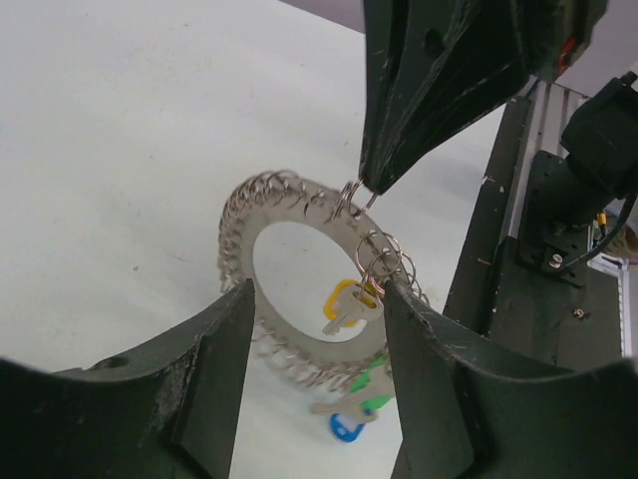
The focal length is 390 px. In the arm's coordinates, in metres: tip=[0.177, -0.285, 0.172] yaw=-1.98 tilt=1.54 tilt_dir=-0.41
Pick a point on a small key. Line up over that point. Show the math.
Small key: pixel (366, 304)
Where the gripper would land: (283, 406)
Offset right in the picture ~ 0.032 m
Offset up in the picture ~ 0.021 m
Picture right, in the arm's axes = (cos(yaw), sin(yaw)) = (cos(-1.98), sin(-1.98)) = (-0.398, -0.917)
Picture up, in the arm's axes = (-sin(yaw), cos(yaw)) = (0.917, -0.398)
Move = offset right * picture right + offset up * picture up = 0.032 * (-0.398, -0.917) + 0.021 * (0.917, -0.398) = (0.007, -0.038) m
Target = tip + move = (0.177, -0.285) + (0.007, -0.038) = (0.184, -0.323) m
Length of the move = sqrt(0.007**2 + (-0.038)**2) = 0.039 m
Lined up already (within 0.02 m)? 0.039 >= 0.02, so no
